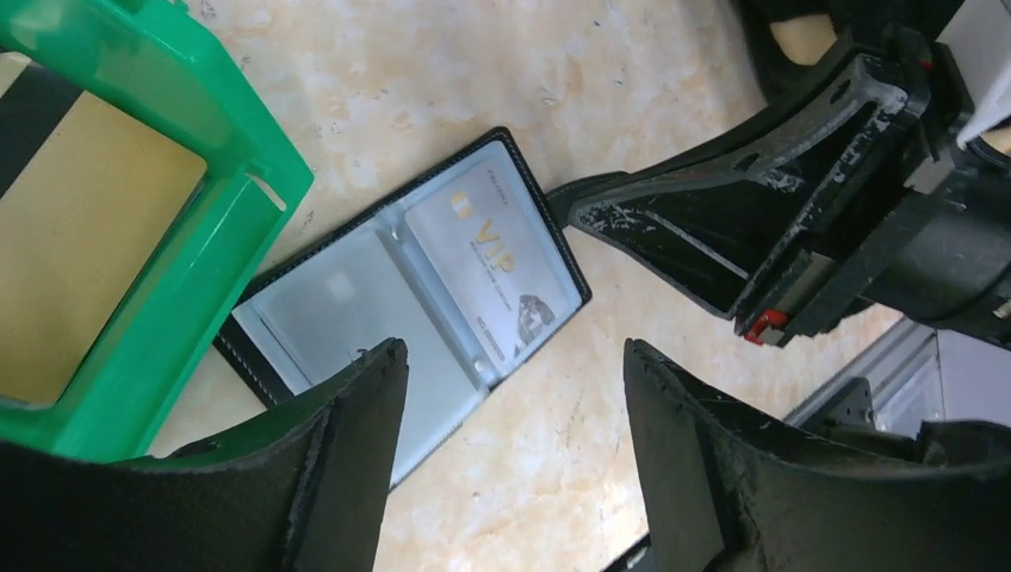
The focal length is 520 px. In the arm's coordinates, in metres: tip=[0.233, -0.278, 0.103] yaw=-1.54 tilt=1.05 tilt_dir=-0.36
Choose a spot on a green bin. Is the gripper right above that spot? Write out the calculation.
Green bin: at (243, 201)
Where the gripper would land: (396, 340)
Offset right in the image ≈ -0.067 m
Offset up in the image ≈ 0.043 m
Image right, in the arm's axes = (cos(yaw), sin(yaw)) = (cos(-1.54), sin(-1.54)) = (0.031, -1.000)
Image up, in the arm's axes = (-sin(yaw), cos(yaw)) = (1.000, 0.031)
Move = offset right × image right + offset up × image up = -0.067 × (0.031, -1.000) + 0.043 × (1.000, 0.031) = (0.041, 0.068) m
New position = tip + move = (0.233, -0.278) + (0.041, 0.068) = (0.274, -0.210) m
Distance to move = √(0.041² + 0.068²) = 0.079 m
Lined up (within 0.02 m)? 0.079 ≥ 0.02, so no
